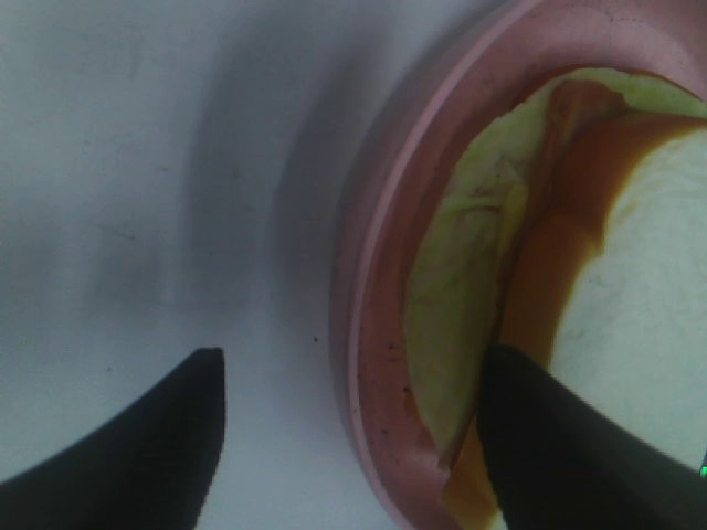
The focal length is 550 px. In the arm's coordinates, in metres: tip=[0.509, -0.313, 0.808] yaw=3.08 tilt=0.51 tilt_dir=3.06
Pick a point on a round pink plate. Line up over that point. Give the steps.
Round pink plate: at (381, 287)
Where the gripper would land: (266, 295)
Error right in the picture: about 0.031 m
Error up in the picture: about 0.001 m
Picture right, in the arm's axes = (cos(yaw), sin(yaw)) = (cos(3.08), sin(3.08)) = (-0.998, 0.062)
Picture up, in the arm's axes = (-sin(yaw), cos(yaw)) = (-0.062, -0.998)
Move = error right * picture right + error up * picture up = 0.031 * (-0.998, 0.062) + 0.001 * (-0.062, -0.998) = (-0.031, 0.001) m
New position = tip + move = (0.509, -0.313) + (-0.031, 0.001) = (0.478, -0.312) m
Distance to move = sqrt((-0.031)^2 + 0.001^2) = 0.031 m
Already lined up (within 0.02 m)? 0.031 >= 0.02, so no
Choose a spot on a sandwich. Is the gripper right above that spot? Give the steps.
Sandwich: at (464, 277)
Where the gripper would land: (266, 295)
Error right in the picture: about 0.052 m
Error up in the picture: about 0.004 m
Picture right, in the arm's axes = (cos(yaw), sin(yaw)) = (cos(3.08), sin(3.08)) = (-0.998, 0.062)
Picture up, in the arm's axes = (-sin(yaw), cos(yaw)) = (-0.062, -0.998)
Move = error right * picture right + error up * picture up = 0.052 * (-0.998, 0.062) + 0.004 * (-0.062, -0.998) = (-0.052, -0.001) m
New position = tip + move = (0.509, -0.313) + (-0.052, -0.001) = (0.457, -0.314) m
Distance to move = sqrt((-0.052)^2 + (-0.001)^2) = 0.052 m
Lined up (within 0.02 m)? 0.052 >= 0.02, so no
